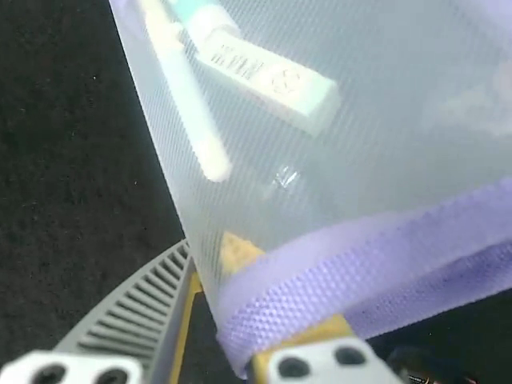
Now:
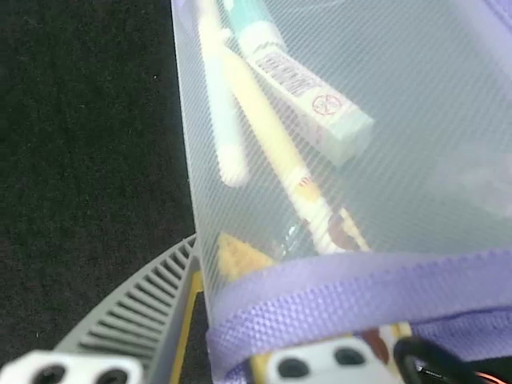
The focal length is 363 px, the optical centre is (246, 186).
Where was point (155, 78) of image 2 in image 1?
[95, 78]
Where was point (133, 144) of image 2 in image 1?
[77, 147]
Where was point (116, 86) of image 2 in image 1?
[56, 87]
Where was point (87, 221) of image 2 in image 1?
[35, 227]
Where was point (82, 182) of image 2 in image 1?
[27, 187]
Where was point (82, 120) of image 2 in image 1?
[23, 124]
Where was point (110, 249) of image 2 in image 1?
[61, 255]
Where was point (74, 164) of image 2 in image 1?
[18, 169]
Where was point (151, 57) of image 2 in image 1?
[90, 57]
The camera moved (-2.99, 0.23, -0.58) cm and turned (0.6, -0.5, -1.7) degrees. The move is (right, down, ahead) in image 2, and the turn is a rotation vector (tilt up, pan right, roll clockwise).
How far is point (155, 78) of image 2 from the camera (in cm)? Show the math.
In image 1: (95, 78)
Lens distortion: small
Without the rotation = (95, 78) rotated by (-0.6, 0.5, 1.7) degrees = (102, 78)
Shift in x = 102 - 155 = -53 px
Pixels from centre = 102 - 246 = -144 px
Depth = (focal length × move right - pixels from centre × move ahead) / shift = (363 × (-2.99) - (-144) × (-0.58)) / (-53) = (-1085.37 - 83.52) / (-53) = -1168.89 / (-53) = 22.1 cm
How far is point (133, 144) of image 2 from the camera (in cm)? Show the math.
In image 1: (77, 147)
Lens distortion: small
Without the rotation = (77, 147) rotated by (-0.6, 0.5, 1.7) degrees = (82, 146)
Shift in x = 82 - 133 = -51 px
Pixels from centre = 82 - 246 = -164 px
Depth = (focal length × move right - pixels from centre × move ahead) / shift = (363 × (-2.99) - (-164) × (-0.58)) / (-51) = (-1085.37 - 95.12) / (-51) = -1180.49 / (-51) = 23.1 cm
